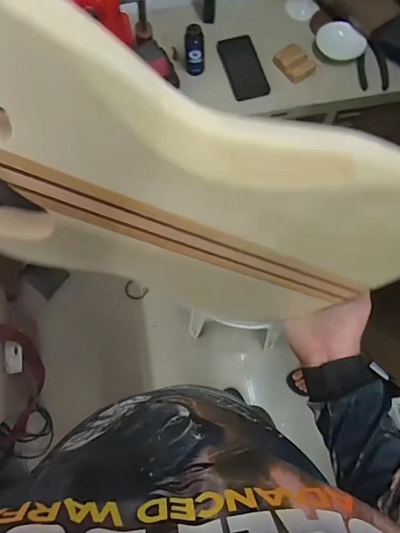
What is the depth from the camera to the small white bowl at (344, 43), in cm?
79.9
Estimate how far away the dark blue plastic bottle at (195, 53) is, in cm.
76.2
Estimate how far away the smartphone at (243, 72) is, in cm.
81.9
